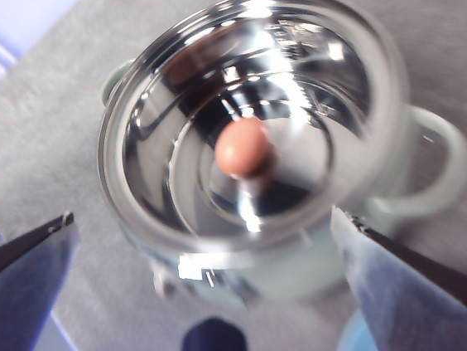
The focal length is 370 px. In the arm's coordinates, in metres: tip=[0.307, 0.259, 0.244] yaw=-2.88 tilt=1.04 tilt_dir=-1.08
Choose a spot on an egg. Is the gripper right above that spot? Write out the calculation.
Egg: pixel (240, 147)
Where the gripper would land: (302, 334)
Error right in the image ≈ -0.021 m
Error up in the image ≈ 0.129 m
Image right, in the arm's axes = (cos(yaw), sin(yaw)) = (cos(-2.88), sin(-2.88)) = (-0.966, -0.259)
Image up, in the arm's axes = (-sin(yaw), cos(yaw)) = (0.259, -0.966)
Move = error right * image right + error up * image up = -0.021 * (-0.966, -0.259) + 0.129 * (0.259, -0.966) = (0.054, -0.119) m
Goal = tip + move = (0.307, 0.259) + (0.054, -0.119) = (0.361, 0.140) m
Length of the move = sqrt(0.054^2 + (-0.119)^2) = 0.131 m
Lined up (within 0.02 m)? 0.131 >= 0.02, so no
